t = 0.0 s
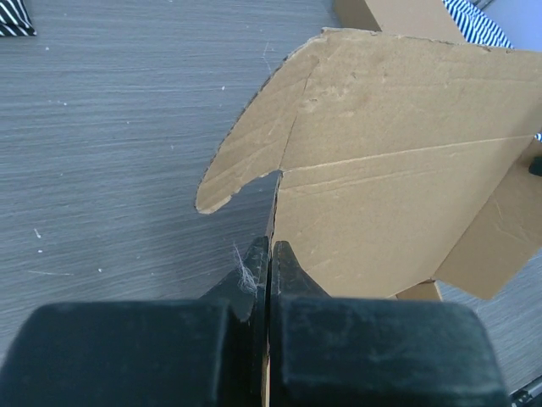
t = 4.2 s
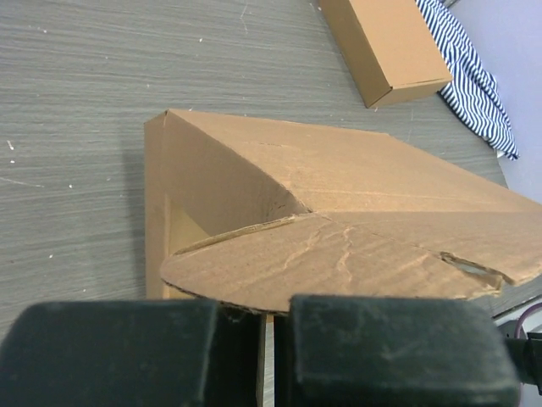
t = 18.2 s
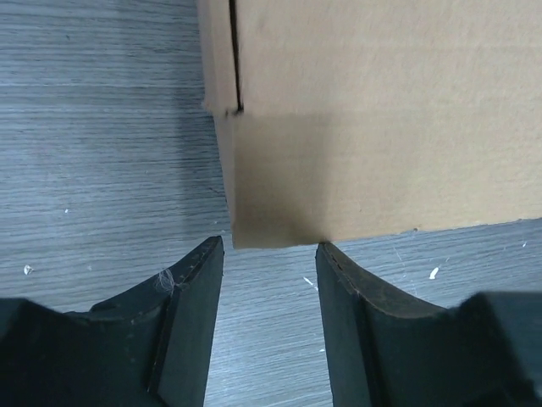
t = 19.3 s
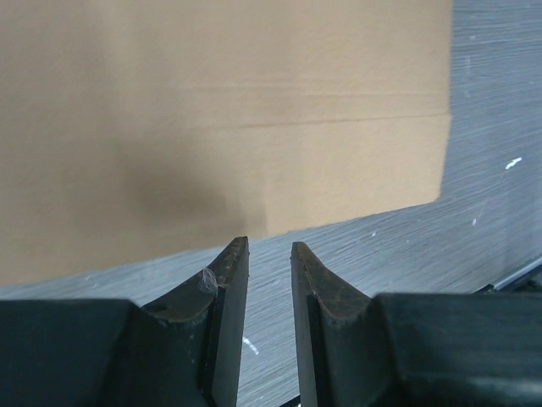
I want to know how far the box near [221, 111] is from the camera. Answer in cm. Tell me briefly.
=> That's 14.6 centimeters.
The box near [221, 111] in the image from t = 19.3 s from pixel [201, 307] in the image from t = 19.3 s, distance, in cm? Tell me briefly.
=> Best guess: 9.7 centimeters.
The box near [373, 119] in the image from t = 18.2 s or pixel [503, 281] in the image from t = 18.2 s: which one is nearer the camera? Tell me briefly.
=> The closer one is the box near [373, 119] in the image from t = 18.2 s.
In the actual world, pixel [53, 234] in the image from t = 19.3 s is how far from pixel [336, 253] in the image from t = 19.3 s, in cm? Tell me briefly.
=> Close to 21.2 centimeters.
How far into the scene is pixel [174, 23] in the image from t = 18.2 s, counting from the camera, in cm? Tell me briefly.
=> It's 13.7 centimeters away.
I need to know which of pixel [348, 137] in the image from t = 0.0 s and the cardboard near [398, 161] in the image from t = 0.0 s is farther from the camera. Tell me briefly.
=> The cardboard near [398, 161] in the image from t = 0.0 s is further away.
